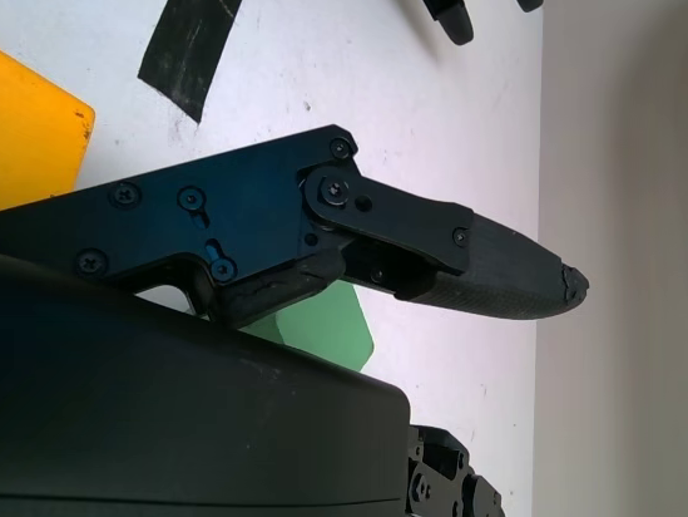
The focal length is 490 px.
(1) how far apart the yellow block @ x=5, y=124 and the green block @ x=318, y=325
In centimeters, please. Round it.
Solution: 11
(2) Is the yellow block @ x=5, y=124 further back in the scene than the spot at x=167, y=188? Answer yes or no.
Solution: Yes.
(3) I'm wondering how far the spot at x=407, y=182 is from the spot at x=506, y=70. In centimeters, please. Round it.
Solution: 39
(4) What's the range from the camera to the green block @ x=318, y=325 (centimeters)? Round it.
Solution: 18
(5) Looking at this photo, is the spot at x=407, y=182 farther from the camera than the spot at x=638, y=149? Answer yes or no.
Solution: No.
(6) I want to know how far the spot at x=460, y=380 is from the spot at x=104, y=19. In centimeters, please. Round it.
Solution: 36
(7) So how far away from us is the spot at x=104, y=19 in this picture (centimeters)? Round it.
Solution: 17
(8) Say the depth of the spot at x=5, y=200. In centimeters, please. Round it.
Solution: 10
